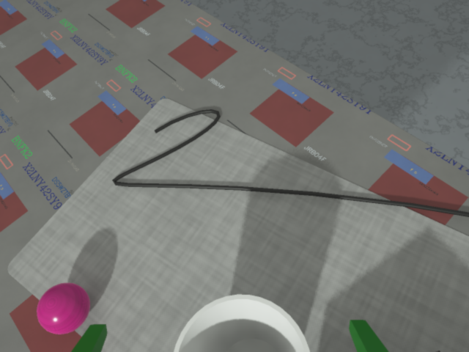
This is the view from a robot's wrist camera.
(1) the move, not forward, that aims the claw at the point at 88,120?
a. 17 cm to the right and 1 cm up
b. 17 cm to the left and 1 cm up
Solution: b
(2) Does the ball at 63,308 lie closer than 46 cm to the tips of the claw?
a. Yes
b. No
Solution: a
(3) How long is a straight line from the fingertips to the point at 213,213?
a. 154 cm
b. 45 cm
c. 83 cm
d. 24 cm
Solution: d
(4) Must the end effector translate rightward to align with the point at 50,268?
a. Yes
b. No
Solution: b
(5) gripper pushed 20 cm where it points... still short of the point at 88,120?
a. Yes
b. No
Solution: a
(6) Forward gap along the approach axis between gripper tips and the point at 50,268?
a. 21 cm
b. 39 cm
c. 11 cm
Solution: a
